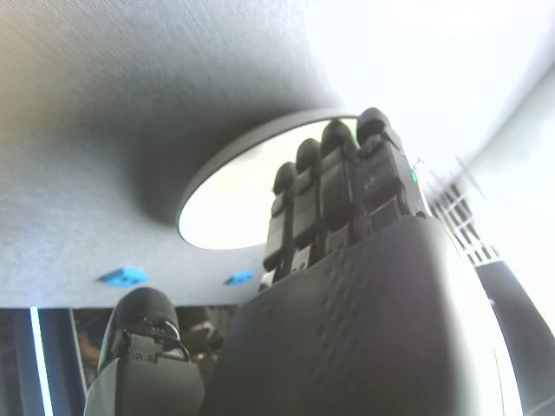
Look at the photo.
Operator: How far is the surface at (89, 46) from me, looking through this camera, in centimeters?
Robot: Looks like 10.9 cm.
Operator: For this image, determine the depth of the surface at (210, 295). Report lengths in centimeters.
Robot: The surface at (210, 295) sits about 58.8 cm away.
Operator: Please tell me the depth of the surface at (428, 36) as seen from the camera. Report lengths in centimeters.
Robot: Depth: 19.8 cm.
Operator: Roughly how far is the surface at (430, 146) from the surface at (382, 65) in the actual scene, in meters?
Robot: My estimate is 0.197 m.
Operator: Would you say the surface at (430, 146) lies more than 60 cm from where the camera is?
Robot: no
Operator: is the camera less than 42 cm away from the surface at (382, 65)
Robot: yes
